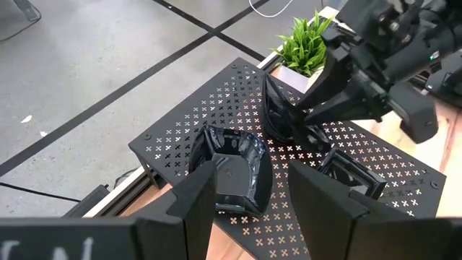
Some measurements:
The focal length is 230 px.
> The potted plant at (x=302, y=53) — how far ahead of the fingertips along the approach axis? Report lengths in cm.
34.4 centimeters
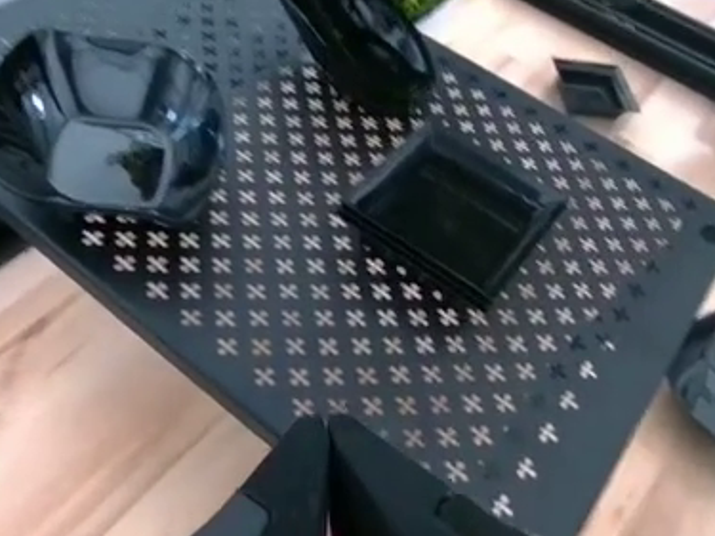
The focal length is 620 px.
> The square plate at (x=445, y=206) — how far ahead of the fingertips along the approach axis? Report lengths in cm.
13.7 centimeters
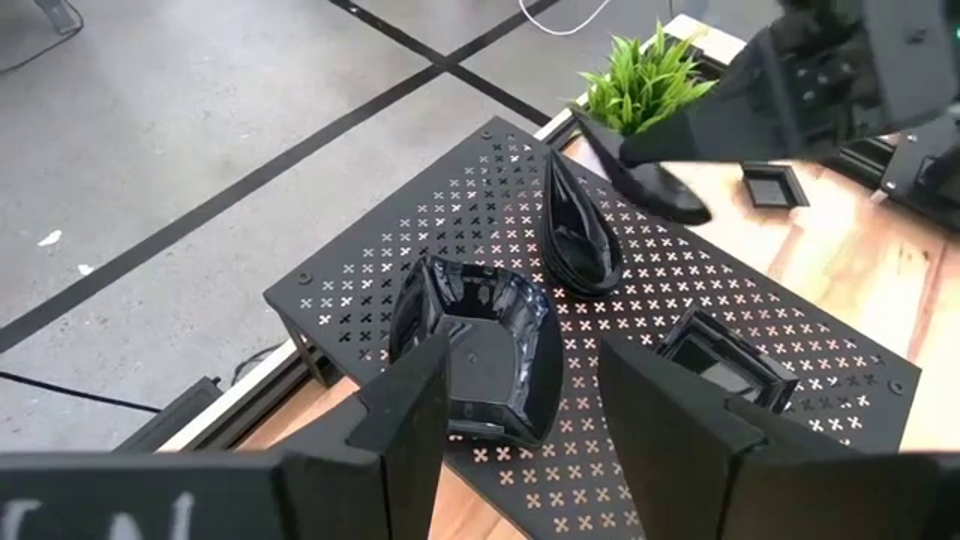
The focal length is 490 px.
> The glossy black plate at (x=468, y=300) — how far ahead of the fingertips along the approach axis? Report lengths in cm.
14.5 centimeters
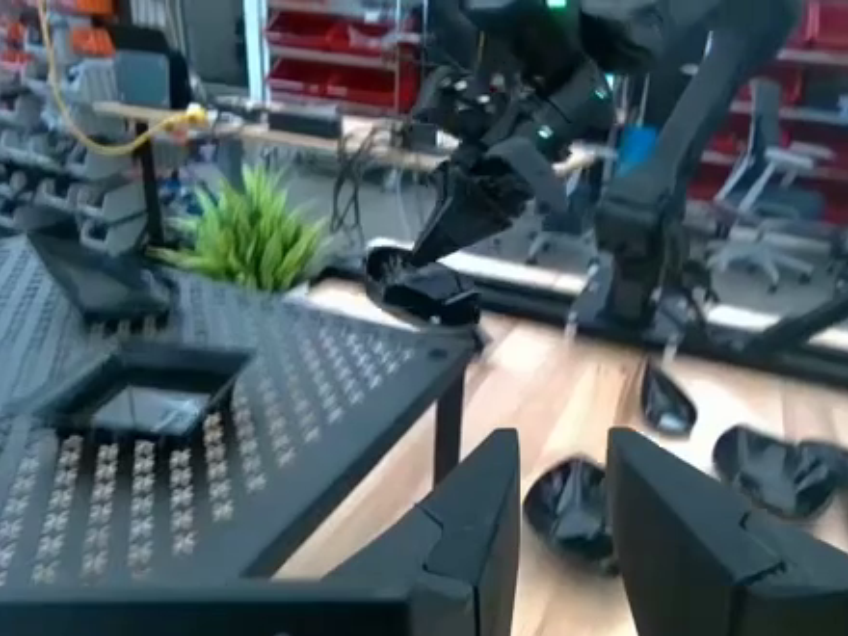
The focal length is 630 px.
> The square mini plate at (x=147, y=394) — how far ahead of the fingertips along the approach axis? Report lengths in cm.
13.4 centimeters
